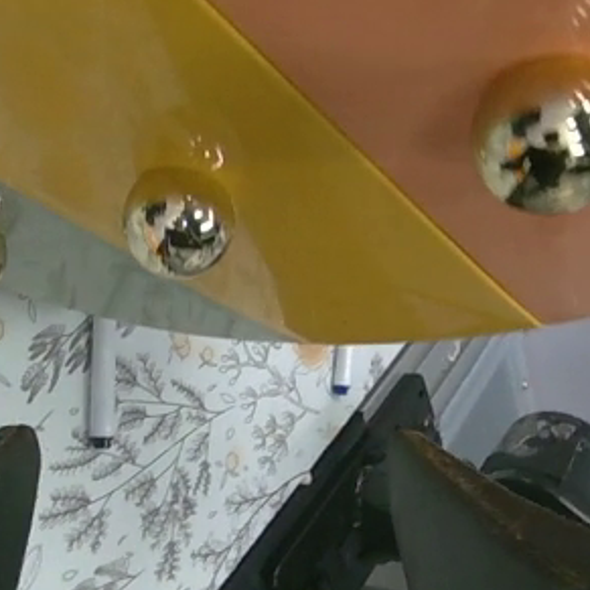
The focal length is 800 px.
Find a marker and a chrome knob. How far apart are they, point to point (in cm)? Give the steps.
Marker: pixel (104, 386), depth ≈ 31.9 cm
Chrome knob: pixel (554, 120), depth ≈ 11.1 cm
Difference across the image ≈ 10.3 cm
Depth difference = 31.9 − 11.1 = 20.8 cm
Straight-line distance = √(difference across the image² + depth difference²) = √(10.3² + 20.8²) = 23.2 cm
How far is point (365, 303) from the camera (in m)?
0.213
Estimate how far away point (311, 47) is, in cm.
11.5
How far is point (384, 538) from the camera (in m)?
0.453
